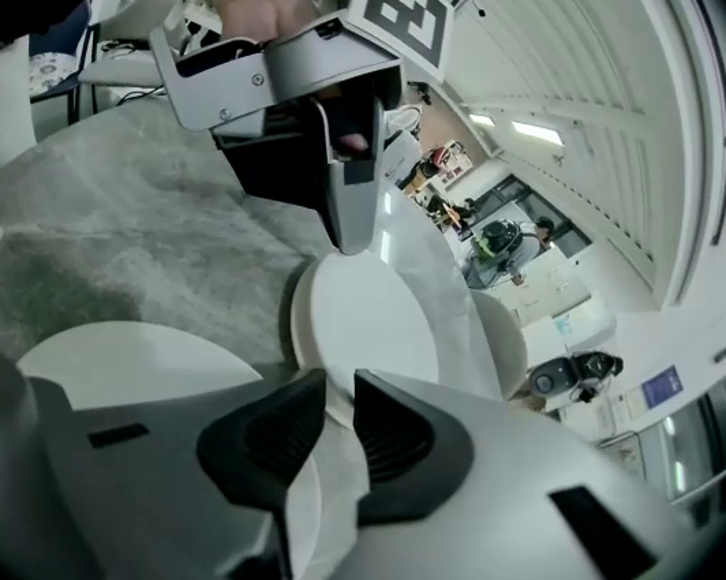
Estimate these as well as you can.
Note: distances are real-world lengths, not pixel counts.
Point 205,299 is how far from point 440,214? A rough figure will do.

4.74 m.

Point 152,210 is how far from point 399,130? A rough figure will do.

1.56 m.

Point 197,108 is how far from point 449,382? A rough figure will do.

0.32 m.

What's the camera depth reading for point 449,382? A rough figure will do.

0.23 m.

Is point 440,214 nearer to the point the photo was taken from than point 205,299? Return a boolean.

False

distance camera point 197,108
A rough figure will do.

0.05 m.

